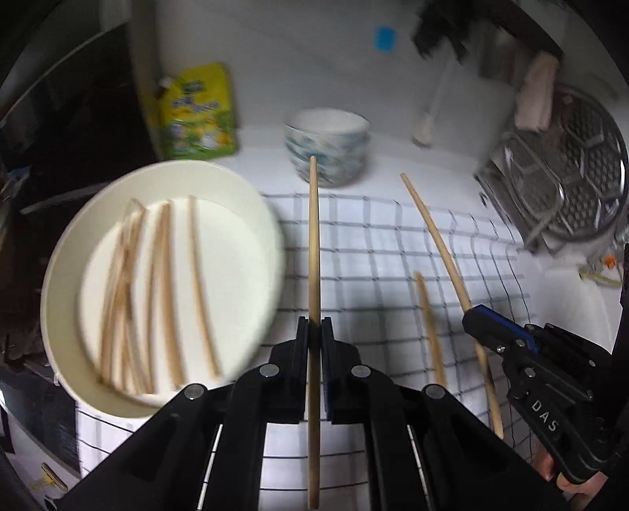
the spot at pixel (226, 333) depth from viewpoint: 21 centimetres
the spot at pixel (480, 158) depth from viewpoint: 43 centimetres
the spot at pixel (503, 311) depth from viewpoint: 28 centimetres
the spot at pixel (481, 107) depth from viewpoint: 32 centimetres
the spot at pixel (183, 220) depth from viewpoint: 27 centimetres
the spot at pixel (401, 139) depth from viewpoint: 41 centimetres
